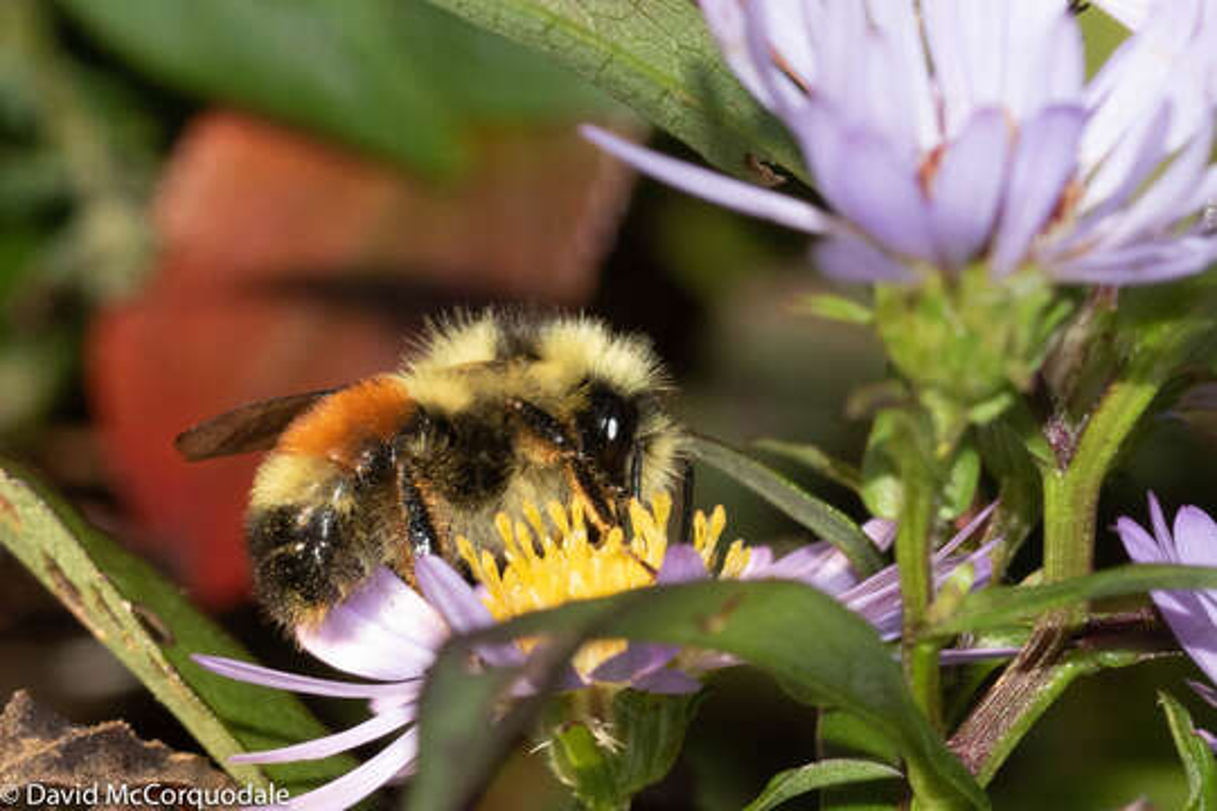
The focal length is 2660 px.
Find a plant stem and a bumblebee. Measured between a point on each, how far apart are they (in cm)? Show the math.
Plant stem: pixel (1060, 564), depth ≈ 7.1 cm
Bumblebee: pixel (447, 451), depth ≈ 8.5 cm
Difference across the image ≈ 1.7 cm
Depth difference = 8.5 − 7.1 = 1.4 cm
Straight-line distance = √(difference across the image² + depth difference²) = √(1.7² + 1.4²) = 2.2 cm
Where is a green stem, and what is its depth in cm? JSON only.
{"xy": [918, 589], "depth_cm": 6.7}
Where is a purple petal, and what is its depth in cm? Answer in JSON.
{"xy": [715, 185], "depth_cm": 6.4}
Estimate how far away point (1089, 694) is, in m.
0.118
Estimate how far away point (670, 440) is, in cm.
8.6
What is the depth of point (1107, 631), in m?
0.073
